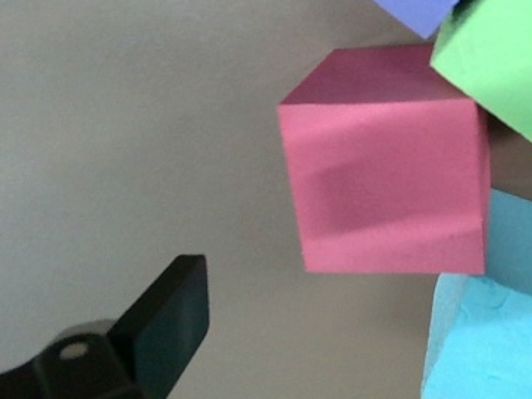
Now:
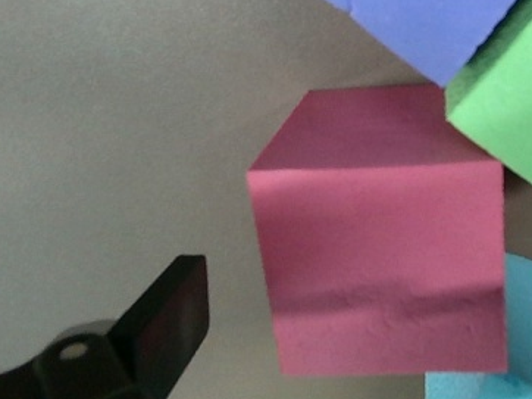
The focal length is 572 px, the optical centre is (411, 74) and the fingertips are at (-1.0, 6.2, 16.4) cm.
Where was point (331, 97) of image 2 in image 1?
[350, 54]
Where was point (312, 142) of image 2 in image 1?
[331, 85]
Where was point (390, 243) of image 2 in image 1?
[389, 164]
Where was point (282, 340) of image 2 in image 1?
[306, 242]
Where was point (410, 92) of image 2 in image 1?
[413, 50]
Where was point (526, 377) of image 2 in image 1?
[501, 280]
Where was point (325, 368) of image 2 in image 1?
[340, 266]
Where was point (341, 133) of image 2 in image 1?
[354, 80]
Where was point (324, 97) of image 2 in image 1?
[344, 54]
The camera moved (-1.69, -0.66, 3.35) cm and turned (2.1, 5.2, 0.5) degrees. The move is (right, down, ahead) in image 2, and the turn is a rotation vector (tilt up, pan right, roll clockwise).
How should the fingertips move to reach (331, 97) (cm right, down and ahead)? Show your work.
Same point in image 1: (350, 54)
Lens distortion: small
Corrected for the turn = (350, 54) rotated by (-2.1, -5.2, -0.5) degrees = (297, 76)
Shift in x = 297 - 331 = -34 px
Pixels from centre = 297 - 411 = -114 px
Depth = (focal length * move right - pixels from centre * move ahead) / shift = (572 * (-1.69) - (-114) * 3.35) / (-34) = (-966.68 - (-381.9)) / (-34) = -584.78 / (-34) = 17.2 cm
Right of the camera = (x - centre x) * depth / focal length = (331 - 411) * 17.2 / 572 = -2.4 cm
Down from the camera = (y - centre y) * depth / focal length = (97 - 74) * 17.2 / 572 = 0.7 cm
From the fingertips = (right, down, depth) - fingertips = (-2.4, 0.7, 17.2) - (-1.0, 6.2, 16.4) = (-1.4, -5.5, 0.8) cm
Would the fingertips close on that exact spot? no
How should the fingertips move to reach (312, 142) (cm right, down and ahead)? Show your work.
Same point in image 1: (331, 85)
Lens distortion: small
Corrected for the turn = (331, 85) rotated by (-2.1, -5.2, -0.5) degrees = (277, 107)
Shift in x = 277 - 312 = -35 px
Pixels from centre = 277 - 411 = -134 px
Depth = (focal length * move right - pixels from centre * move ahead) / shift = (572 * (-1.69) - (-134) * 3.35) / (-35) = (-966.68 - (-448.9)) / (-35) = -517.78 / (-35) = 14.8 cm
Right of the camera = (x - centre x) * depth / focal length = (312 - 411) * 14.8 / 572 = -2.6 cm
Down from the camera = (y - centre y) * depth / focal length = (142 - 74) * 14.8 / 572 = 1.8 cm
From the fingertips = (right, down, depth) - fingertips = (-2.6, 1.8, 14.8) - (-1.0, 6.2, 16.4) = (-1.6, -4.4, -1.6) cm
Would the fingertips close on that exact spot? no
